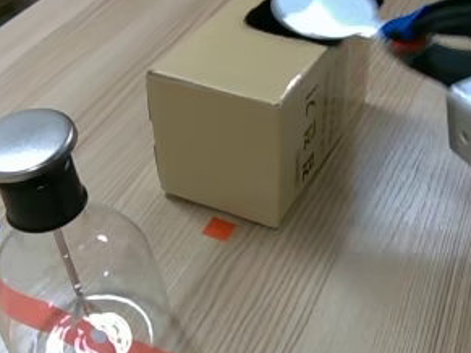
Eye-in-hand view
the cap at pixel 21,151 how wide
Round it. 0.04 metres
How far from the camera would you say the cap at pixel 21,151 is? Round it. 0.28 metres
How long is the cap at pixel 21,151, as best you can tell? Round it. 0.06 metres
